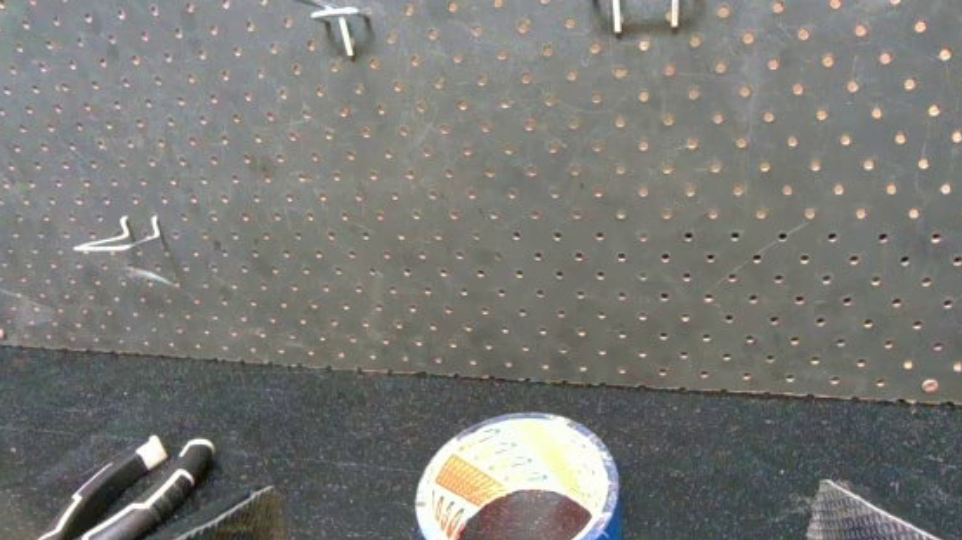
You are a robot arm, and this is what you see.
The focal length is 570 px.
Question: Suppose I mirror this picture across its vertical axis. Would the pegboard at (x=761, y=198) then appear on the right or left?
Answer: left

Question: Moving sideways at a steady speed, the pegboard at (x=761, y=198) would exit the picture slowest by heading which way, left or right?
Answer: left

